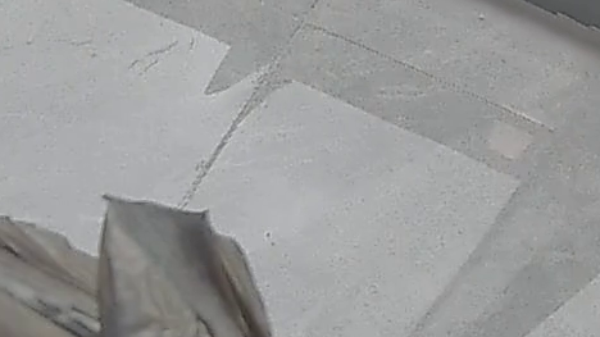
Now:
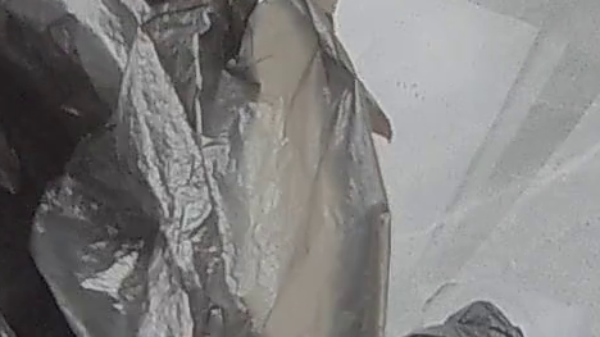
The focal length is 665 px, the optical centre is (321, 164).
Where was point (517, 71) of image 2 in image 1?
out of view
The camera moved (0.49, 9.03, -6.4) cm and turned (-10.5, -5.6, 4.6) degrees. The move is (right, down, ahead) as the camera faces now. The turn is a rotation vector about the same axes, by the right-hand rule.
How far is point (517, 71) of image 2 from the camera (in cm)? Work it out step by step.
In image 1: out of view, so can't triangulate
Depth by eye: about 41.1 cm
